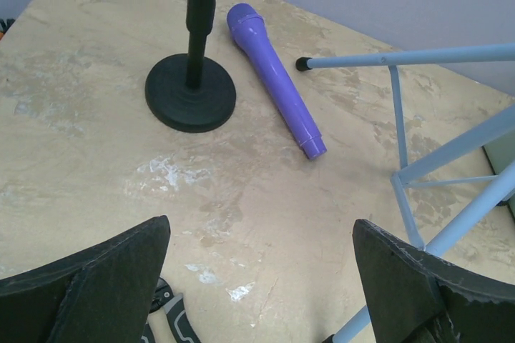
Along the direction of approach, how far does the matte black holder at (190, 89) lie ahead of the tips, in mm?
=> 239 millimetres
How far laterally do the gripper fingers have to travel to be aligned with the matte black holder at (190, 89), in mm?
=> left by 95 millimetres
How far sideways must you move the gripper to be aligned with the purple microphone, in mm?
=> left by 33 millimetres
